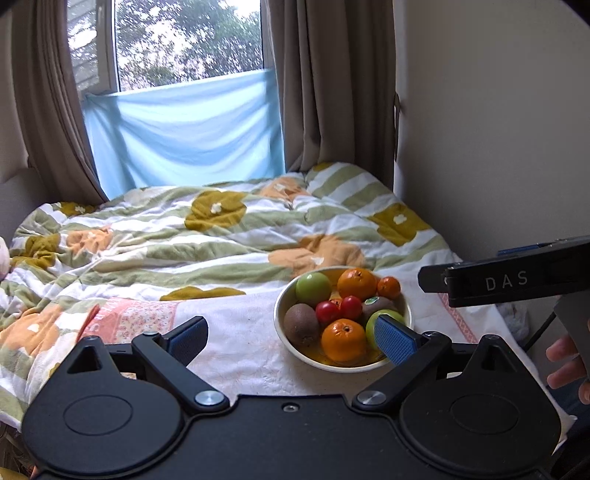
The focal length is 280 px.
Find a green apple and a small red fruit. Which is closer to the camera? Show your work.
Green apple: pixel (312, 287), depth ≈ 39.9 cm
Small red fruit: pixel (326, 310), depth ≈ 35.5 cm
Compare the depths: 35.5 < 39.9
Closer: small red fruit
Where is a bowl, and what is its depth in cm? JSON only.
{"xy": [287, 299], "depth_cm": 41.0}
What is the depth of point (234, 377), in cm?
33.0
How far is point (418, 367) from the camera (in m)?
0.073
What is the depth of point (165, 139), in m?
1.346
